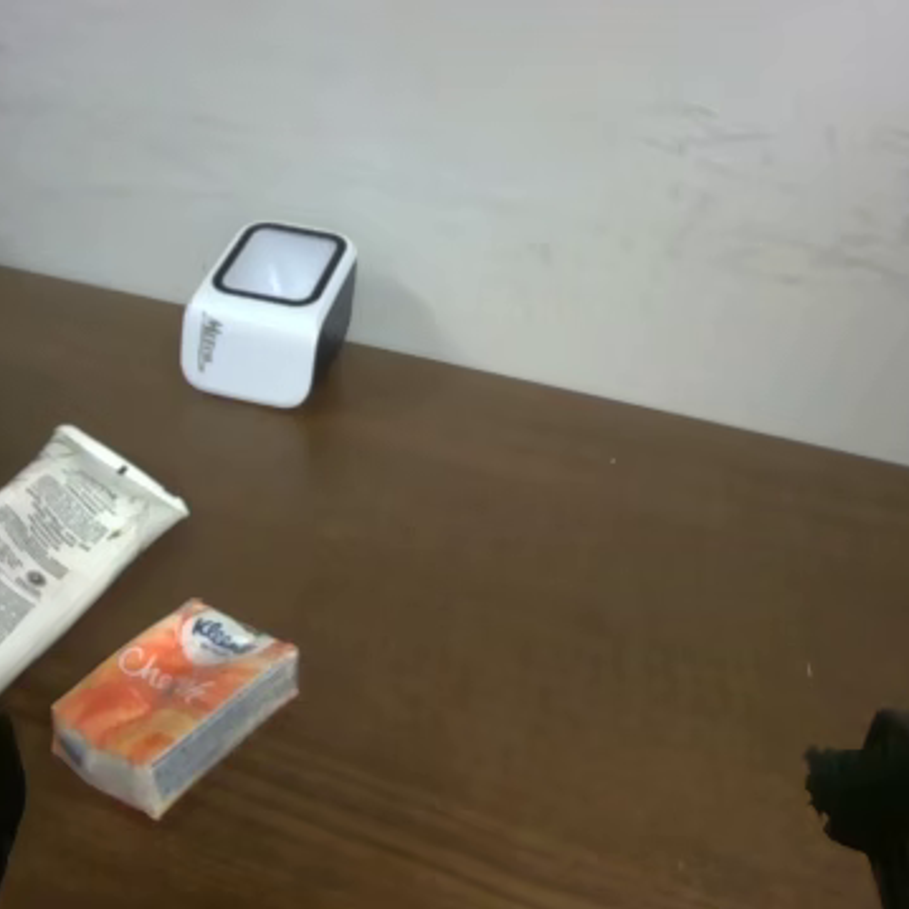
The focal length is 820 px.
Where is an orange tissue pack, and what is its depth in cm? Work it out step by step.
Location: (173, 700)
Endpoints: (85, 778), (252, 630)
Size in pixels = sqrt((252 - 85)^2 + (778 - 630)^2) = 223 px
Physical size: about 7.6 cm
Distance from the camera = focal length * physical size / size in pixels = 820 * 7.6 / 223 = 27.9 cm
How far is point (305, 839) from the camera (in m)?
0.271
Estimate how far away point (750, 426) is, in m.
0.604
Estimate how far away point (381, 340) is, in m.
0.648
